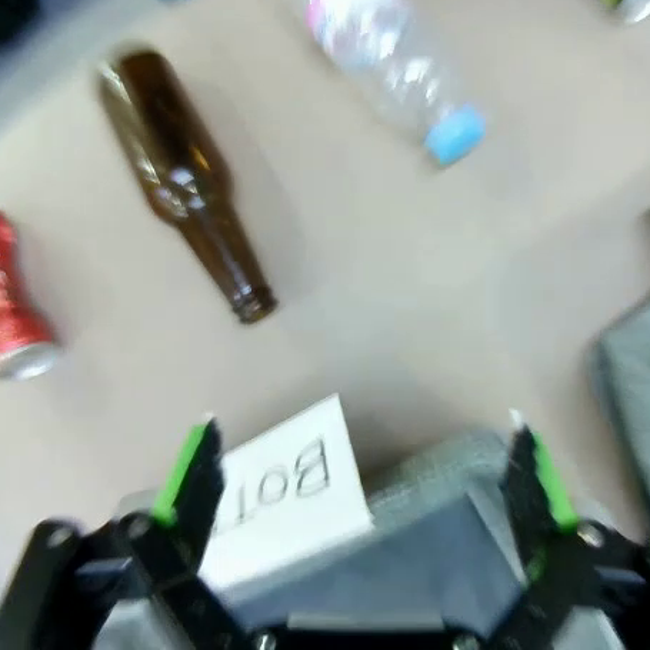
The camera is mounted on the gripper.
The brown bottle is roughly 51 millimetres across.
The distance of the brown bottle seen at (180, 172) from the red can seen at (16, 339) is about 158 millimetres.
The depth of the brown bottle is 282 millimetres.
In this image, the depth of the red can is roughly 302 millimetres.
